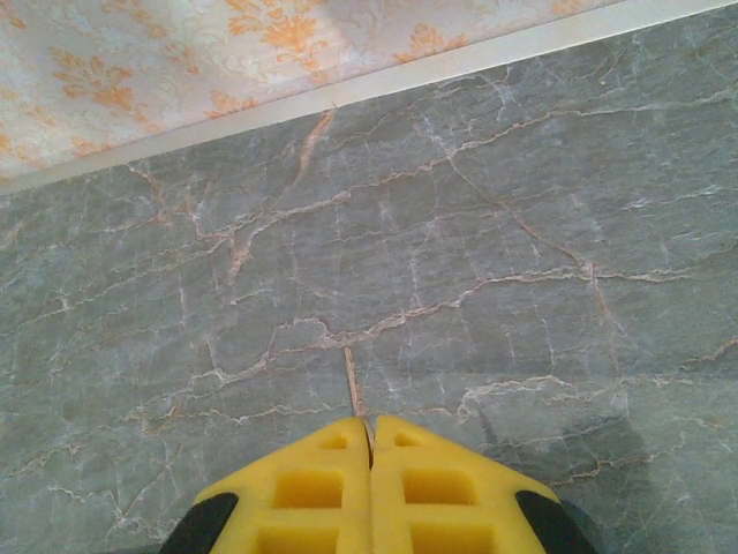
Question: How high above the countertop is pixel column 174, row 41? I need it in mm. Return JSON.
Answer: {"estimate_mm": 43}

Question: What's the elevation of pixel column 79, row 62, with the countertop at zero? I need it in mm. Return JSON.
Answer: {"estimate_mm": 53}

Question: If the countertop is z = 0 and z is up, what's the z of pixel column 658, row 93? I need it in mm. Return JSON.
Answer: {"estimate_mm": 0}

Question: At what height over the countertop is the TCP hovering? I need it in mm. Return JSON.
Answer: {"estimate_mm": 79}

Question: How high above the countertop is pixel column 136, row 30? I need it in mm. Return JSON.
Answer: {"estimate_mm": 56}

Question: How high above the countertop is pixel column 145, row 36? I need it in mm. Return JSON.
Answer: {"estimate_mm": 52}

